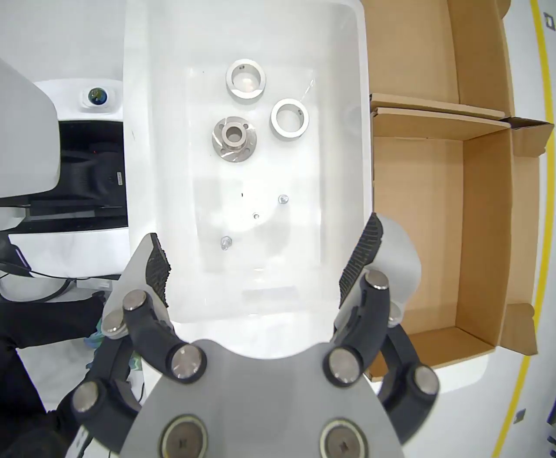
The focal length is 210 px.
Measure the point at [380, 85] to the point at [313, 289], straight line.
a) 66.9 centimeters
b) 14.2 centimeters
c) 30.8 centimeters

c) 30.8 centimeters

is the point at [380, 85] behind the point at [104, 257] depth-wise
a) Yes
b) No

b) No

The point at [187, 286] or the point at [281, 307], farther from camera?
a) the point at [187, 286]
b) the point at [281, 307]

a) the point at [187, 286]

How far are the point at [345, 57] and the point at [187, 286] from each other?
a) 171.7 centimeters
b) 33.4 centimeters
c) 57.7 centimeters
d) 99.5 centimeters

b) 33.4 centimeters

What is the range offset of the point at [313, 289] behind the point at [345, 57]?
a) 8.4 centimeters
b) 5.0 centimeters
c) 14.1 centimeters
d) 23.7 centimeters

a) 8.4 centimeters

How far into the scene is the point at [228, 258], counting from the camera?
a) 175.0 centimeters
b) 28.3 centimeters
c) 95.4 centimeters
d) 52.0 centimeters

b) 28.3 centimeters

